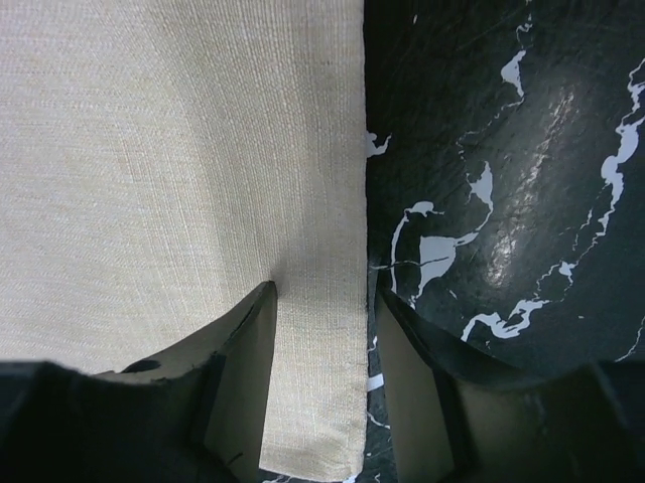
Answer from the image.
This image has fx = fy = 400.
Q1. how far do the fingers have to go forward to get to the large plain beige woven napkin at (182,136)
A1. 2.9 cm

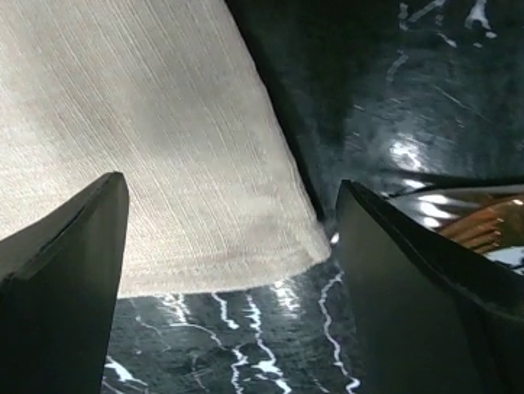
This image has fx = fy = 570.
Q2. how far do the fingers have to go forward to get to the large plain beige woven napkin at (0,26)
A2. 2.8 cm

